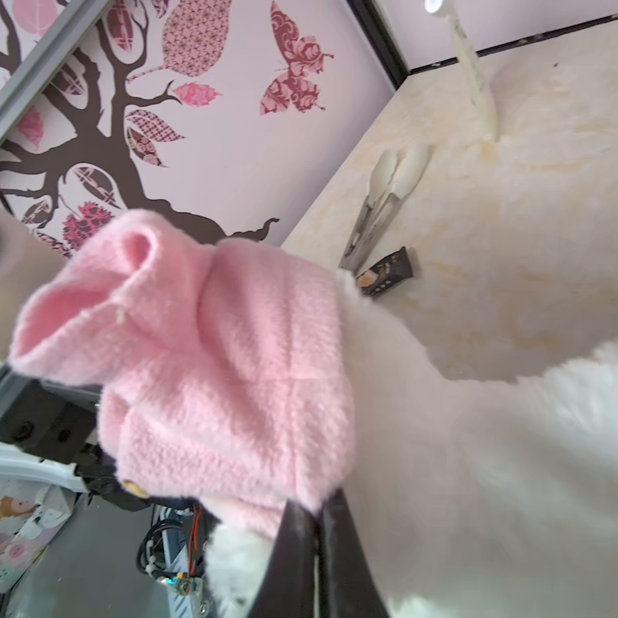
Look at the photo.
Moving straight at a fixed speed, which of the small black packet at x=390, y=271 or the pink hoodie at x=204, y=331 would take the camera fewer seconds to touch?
the pink hoodie
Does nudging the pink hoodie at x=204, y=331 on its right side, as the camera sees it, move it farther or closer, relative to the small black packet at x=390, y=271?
farther
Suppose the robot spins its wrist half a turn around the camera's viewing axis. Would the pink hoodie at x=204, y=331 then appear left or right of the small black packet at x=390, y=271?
right
